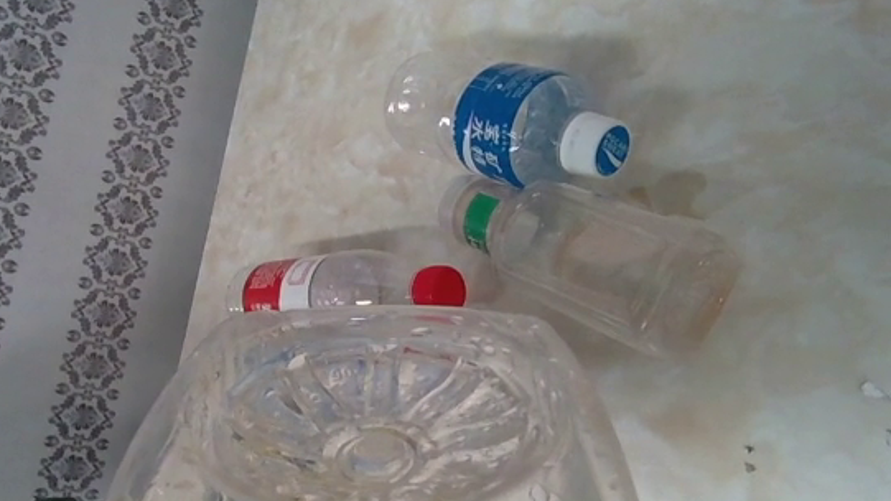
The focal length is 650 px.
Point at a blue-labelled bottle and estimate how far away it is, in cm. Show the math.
Location: (519, 124)
Edges: (497, 180), (519, 63)
Apparent size = √((519 − 497)² + (180 − 63)²) = 119 px
Real size ≈ 6.3 cm
Distance from the camera = focal length × real size ÷ apparent size = 650 × 6.3 ÷ 119 = 34.4 cm
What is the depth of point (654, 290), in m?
0.326
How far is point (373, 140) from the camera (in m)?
0.521
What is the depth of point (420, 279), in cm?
39.0
